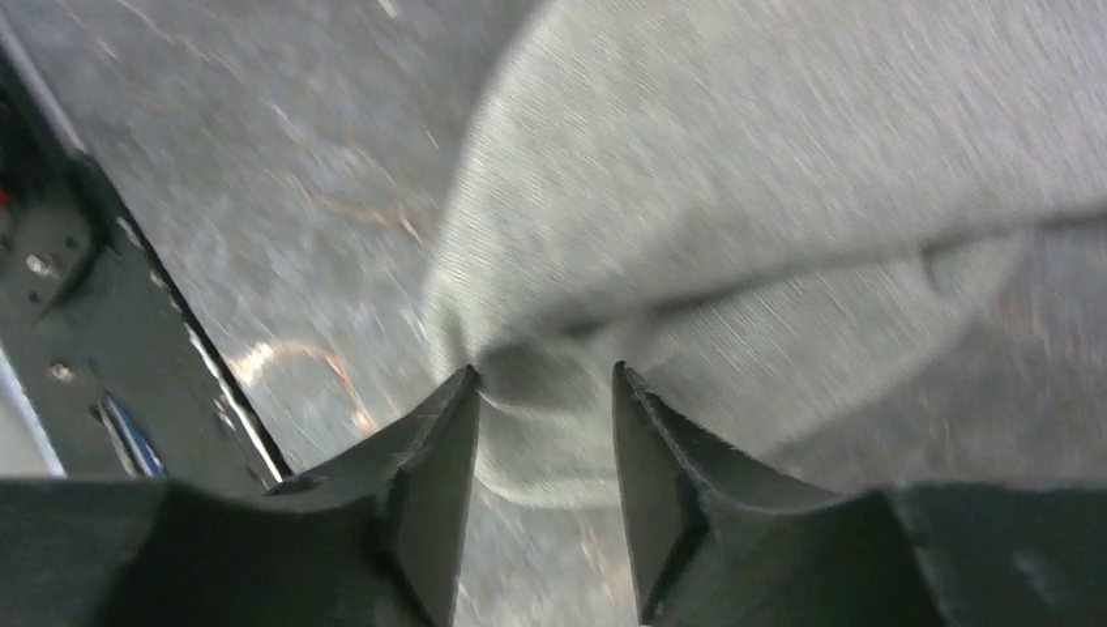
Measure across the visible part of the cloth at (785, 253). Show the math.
True size ≈ 14.9 cm
Endpoints: (436, 253), (1025, 253)
Apparent size = 1025 − 436 = 589 px
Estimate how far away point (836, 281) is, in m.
0.144
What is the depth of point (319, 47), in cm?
22.7
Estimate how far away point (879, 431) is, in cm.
15.6
